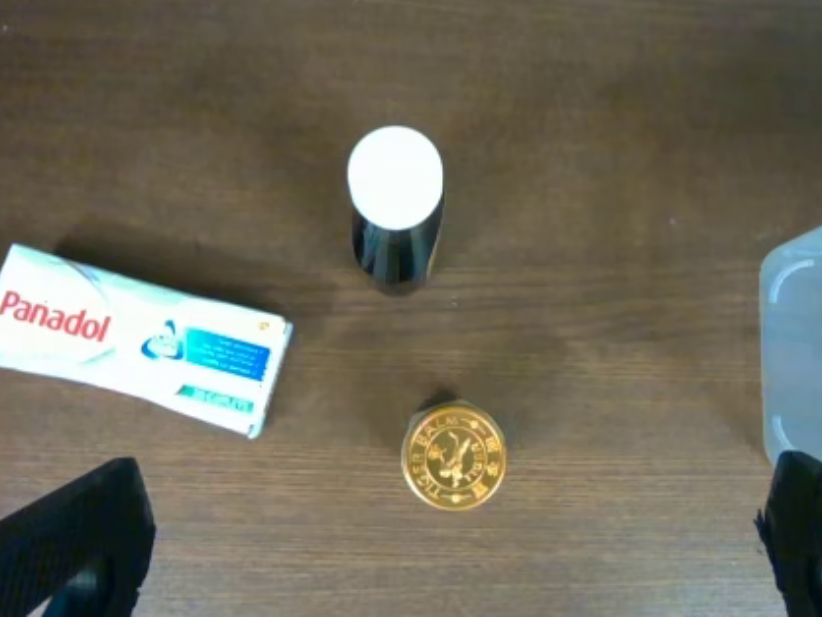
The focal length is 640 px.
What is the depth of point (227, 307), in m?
0.27
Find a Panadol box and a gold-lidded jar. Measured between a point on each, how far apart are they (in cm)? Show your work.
Panadol box: pixel (128, 336), depth ≈ 26.0 cm
Gold-lidded jar: pixel (453, 454), depth ≈ 24.3 cm
Offset across the image ≈ 14.0 cm
Depth offset = 26.0 − 24.3 = 1.7 cm
Straight-line distance = √(offset across the image² + depth offset²) = √(14.0² + 1.7²) = 14.1 cm
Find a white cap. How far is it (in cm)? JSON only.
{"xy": [398, 205], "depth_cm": 20.3}
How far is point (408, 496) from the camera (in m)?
0.29
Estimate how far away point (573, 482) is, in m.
0.29
